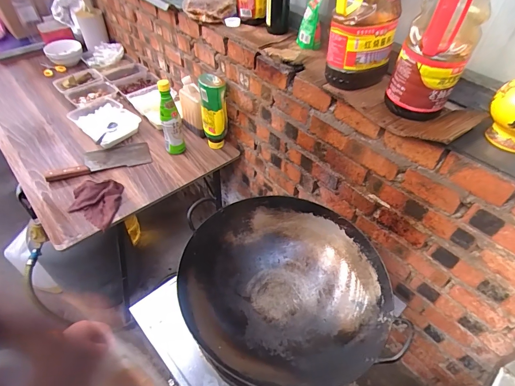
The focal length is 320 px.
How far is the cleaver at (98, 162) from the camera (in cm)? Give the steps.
Endpoints: (44, 174), (150, 153)
True size ≈ 35.0 cm
Size in the image = √((150 - 44)² + (174 - 153)²) = 108 px
Distance from the camera = focal length · true size / size in the image = 320 · 35.0 / 108 = 103.7 cm
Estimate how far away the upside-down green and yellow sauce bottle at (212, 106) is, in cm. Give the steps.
Endpoints: (210, 73), (218, 149)
True size ≈ 24.3 cm
Size in the image = √((218 - 210)² + (149 - 73)²) = 76 px
Distance from the camera = focal length · true size / size in the image = 320 · 24.3 / 76 = 102.3 cm
